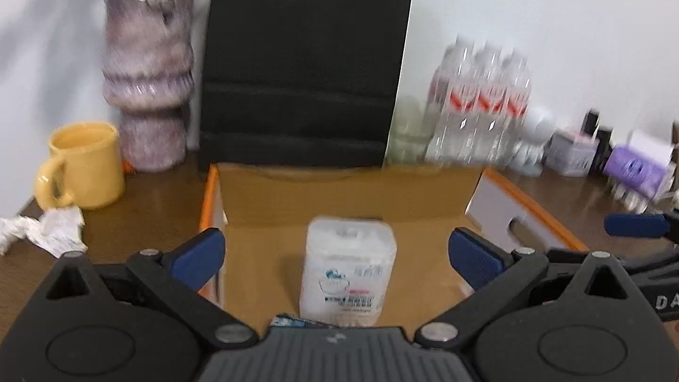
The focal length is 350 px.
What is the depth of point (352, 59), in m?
0.441
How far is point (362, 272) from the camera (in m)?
0.233
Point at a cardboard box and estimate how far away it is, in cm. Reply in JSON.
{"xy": [264, 210], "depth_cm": 37.0}
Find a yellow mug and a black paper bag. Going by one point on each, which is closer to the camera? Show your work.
Yellow mug: pixel (84, 167), depth ≈ 32.0 cm
Black paper bag: pixel (306, 33), depth ≈ 42.3 cm
Comparison: 32.0 < 42.3
Answer: yellow mug
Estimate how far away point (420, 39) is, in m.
0.567
